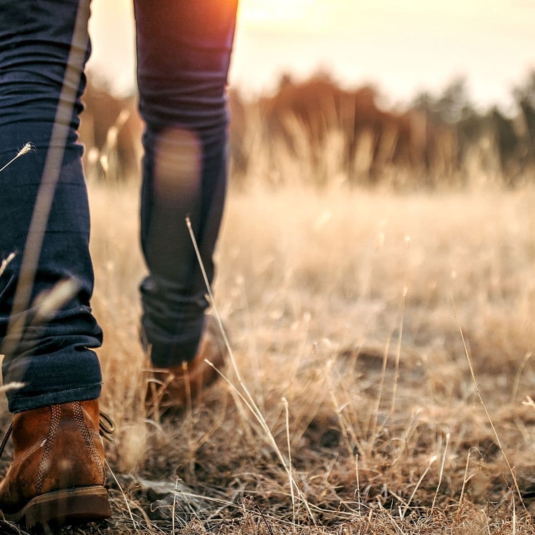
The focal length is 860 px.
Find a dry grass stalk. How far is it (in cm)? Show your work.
Pixel: (487, 411)
Endpoints: (451, 296), (528, 516)
Apparent size = √((528 − 451)² + (516 − 296)²) = 233 px
Actual size ≈ 33.8 cm
Distance from the camera = focal length × actual size / apparent size = 860 × 33.8 / 233 = 124.8 cm
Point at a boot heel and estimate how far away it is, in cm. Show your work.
Pixel: (67, 508)
Endpoints: (6, 515), (109, 500)
Apparent size = √((109 − 6)² + (515 − 500)²) = 104 px
Actual size ≈ 13.8 cm
Distance from the camera = focal length × actual size / apparent size = 860 × 13.8 / 104 = 114.1 cm
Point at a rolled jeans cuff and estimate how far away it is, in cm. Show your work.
Pixel: (54, 397)
Endpoints: (8, 406), (100, 390)
Apparent size = √((100 − 8)² + (406 − 390)²) = 93 px
Actual size ≈ 12.7 cm
Distance from the camera = focal length × actual size / apparent size = 860 × 12.7 / 93 = 117.4 cm
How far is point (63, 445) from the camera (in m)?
1.169
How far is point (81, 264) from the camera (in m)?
1.220
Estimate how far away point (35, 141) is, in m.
1.194
